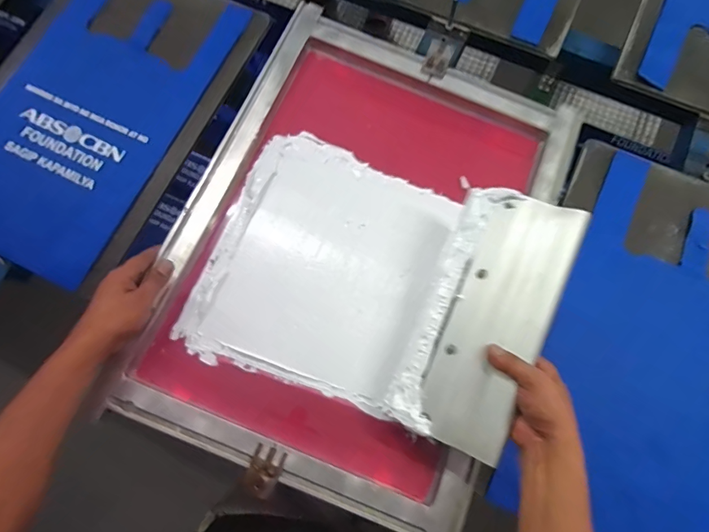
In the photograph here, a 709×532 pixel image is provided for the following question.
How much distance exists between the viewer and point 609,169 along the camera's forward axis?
707 mm

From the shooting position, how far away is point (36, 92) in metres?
0.756

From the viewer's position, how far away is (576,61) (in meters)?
0.865

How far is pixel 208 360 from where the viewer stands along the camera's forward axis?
535mm

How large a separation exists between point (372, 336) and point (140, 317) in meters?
0.290

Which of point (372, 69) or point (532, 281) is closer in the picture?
point (532, 281)

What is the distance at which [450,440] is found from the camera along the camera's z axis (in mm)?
456

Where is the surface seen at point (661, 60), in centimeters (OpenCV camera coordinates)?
(54.4, -36.4, 76.2)

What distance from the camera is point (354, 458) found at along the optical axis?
0.527 meters

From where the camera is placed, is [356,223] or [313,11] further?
[313,11]

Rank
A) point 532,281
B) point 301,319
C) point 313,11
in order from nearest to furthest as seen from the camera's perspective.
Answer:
point 532,281
point 301,319
point 313,11

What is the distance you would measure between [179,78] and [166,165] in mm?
205

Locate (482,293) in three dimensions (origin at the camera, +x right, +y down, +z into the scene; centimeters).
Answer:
(15.2, 3.3, 49.4)

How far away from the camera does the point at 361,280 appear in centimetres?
58.3

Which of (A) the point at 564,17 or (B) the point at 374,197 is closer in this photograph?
(B) the point at 374,197

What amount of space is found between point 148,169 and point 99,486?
590 millimetres

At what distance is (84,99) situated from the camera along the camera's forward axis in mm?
845

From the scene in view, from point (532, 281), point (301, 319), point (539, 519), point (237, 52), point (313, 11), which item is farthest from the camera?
point (237, 52)

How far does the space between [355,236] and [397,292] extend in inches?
3.94

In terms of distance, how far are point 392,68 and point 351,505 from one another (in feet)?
2.079

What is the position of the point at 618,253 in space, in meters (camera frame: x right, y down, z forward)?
(0.420, -0.018, 0.669)

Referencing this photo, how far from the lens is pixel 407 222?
608 mm

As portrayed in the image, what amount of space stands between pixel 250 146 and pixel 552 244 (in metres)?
0.424
